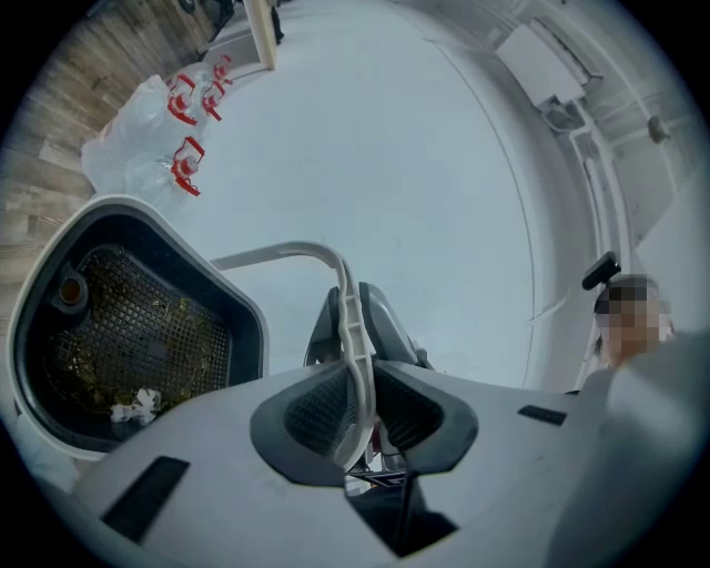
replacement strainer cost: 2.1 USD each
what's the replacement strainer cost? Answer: It's 2.1 USD each.
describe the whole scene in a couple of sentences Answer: A gripper with dark ribbed pads is holding a light-coloured handle attached to a dark perforated basket with bits of debris and a crumpled white scrap inside. Clear plastic bottles with red handles sit at the upper left near a wood-look floor, and a person with a pixelated face is at the right. The middle of the view is mostly a plain white surface.
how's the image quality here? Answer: Strong fisheye distortion, dark corners, slightly soft
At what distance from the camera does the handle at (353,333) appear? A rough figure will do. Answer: Roughly 109 millimetres.
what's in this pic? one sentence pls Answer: A fisheye view from a gripper holding the pale handle of a dark strainer basket with wet scraps in it, above a white surface with some clear plastic bottles nearby.
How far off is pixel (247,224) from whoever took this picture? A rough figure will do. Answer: Roughly 586 millimetres from the viewpoint.
